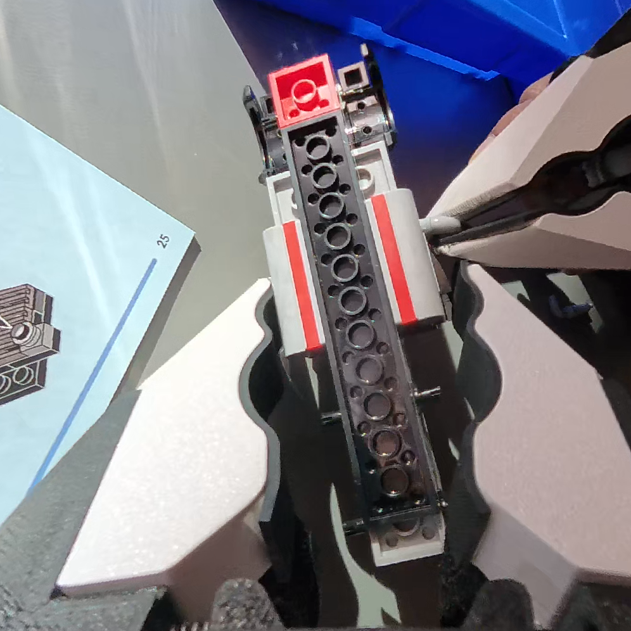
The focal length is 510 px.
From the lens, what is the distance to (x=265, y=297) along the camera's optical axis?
120 millimetres

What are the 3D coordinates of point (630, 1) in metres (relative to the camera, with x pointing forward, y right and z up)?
(0.242, 0.160, 0.157)

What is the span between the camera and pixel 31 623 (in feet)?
0.201

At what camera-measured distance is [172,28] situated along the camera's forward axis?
0.165m

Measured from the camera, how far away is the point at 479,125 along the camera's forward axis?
0.926 ft

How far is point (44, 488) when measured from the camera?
0.255ft

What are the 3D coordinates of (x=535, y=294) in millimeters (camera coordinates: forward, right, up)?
(272, 125, 11)

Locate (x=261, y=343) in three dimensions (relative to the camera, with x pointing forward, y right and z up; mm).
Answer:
(104, -10, -6)

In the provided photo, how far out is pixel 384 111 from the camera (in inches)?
5.29

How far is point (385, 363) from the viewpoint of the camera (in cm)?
11.1

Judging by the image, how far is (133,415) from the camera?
0.293 ft

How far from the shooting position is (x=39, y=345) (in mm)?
117
